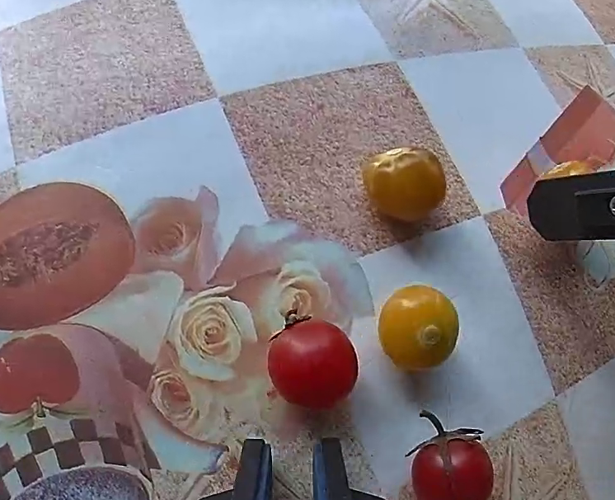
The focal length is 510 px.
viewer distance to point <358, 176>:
6in
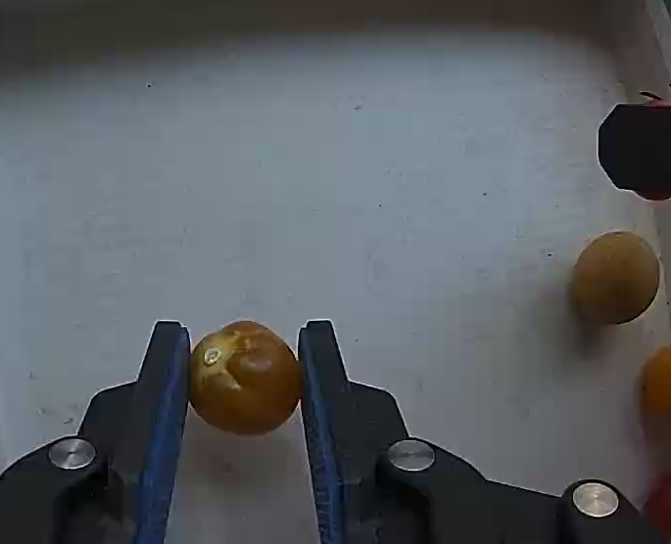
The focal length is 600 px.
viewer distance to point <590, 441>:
7in
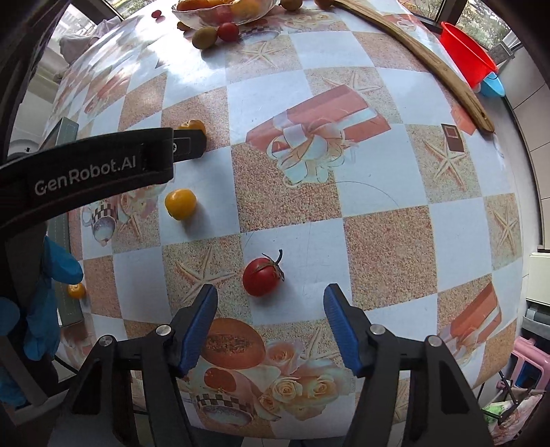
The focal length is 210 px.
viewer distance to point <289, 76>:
5in
